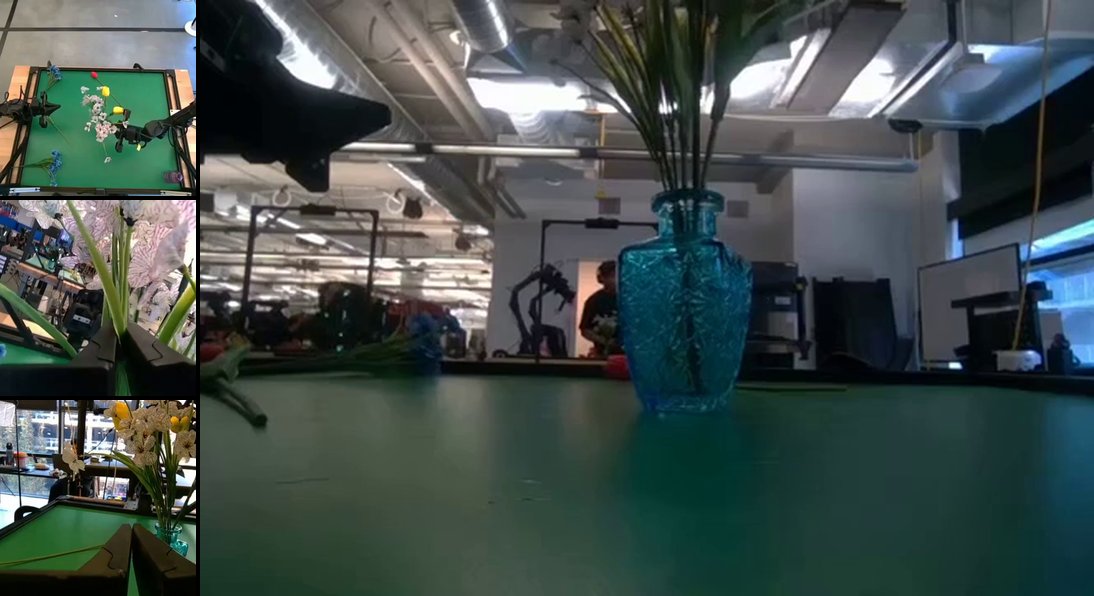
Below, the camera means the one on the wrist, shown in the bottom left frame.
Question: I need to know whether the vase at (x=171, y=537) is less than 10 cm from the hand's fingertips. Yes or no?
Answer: no

